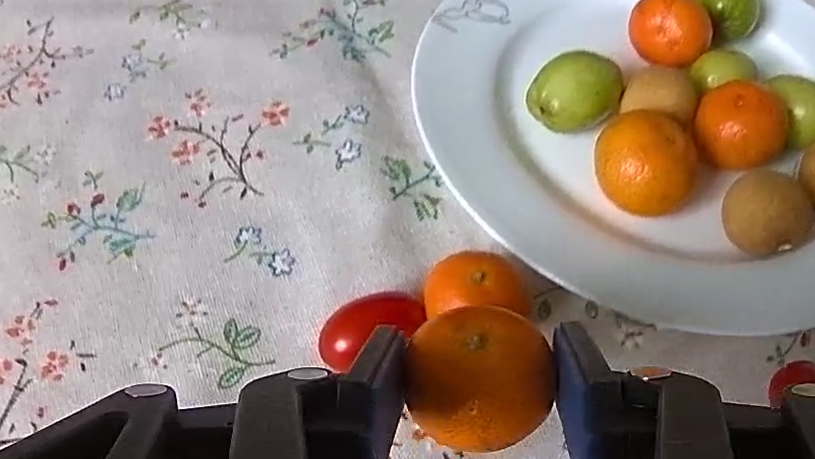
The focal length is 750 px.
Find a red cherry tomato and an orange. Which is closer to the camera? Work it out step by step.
Red cherry tomato: pixel (336, 336), depth ≈ 19.4 cm
Orange: pixel (481, 371), depth ≈ 13.8 cm
Compare the depths: 13.8 < 19.4
Answer: orange
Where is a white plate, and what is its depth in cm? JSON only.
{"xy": [674, 273], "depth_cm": 22.2}
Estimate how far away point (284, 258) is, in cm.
22.7
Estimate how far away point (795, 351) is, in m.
0.22
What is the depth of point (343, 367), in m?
0.19
